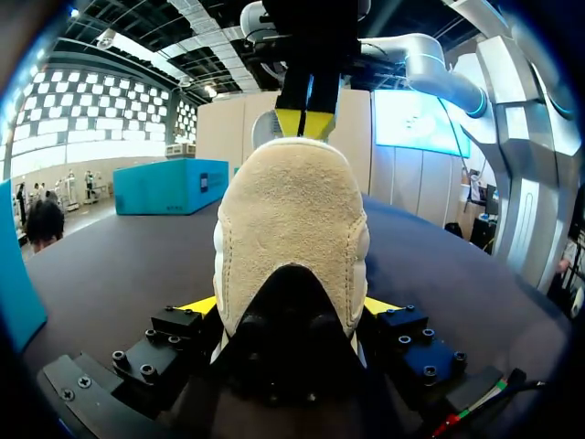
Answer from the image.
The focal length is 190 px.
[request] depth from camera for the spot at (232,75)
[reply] 4.4 m.
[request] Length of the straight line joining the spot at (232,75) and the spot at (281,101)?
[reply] 6.4 m.
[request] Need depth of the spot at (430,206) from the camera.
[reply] 2.2 m.
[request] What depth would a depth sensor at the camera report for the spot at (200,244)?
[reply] 0.3 m.
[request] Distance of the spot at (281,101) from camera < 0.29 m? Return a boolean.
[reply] True
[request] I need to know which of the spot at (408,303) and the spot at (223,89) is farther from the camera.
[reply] The spot at (223,89).
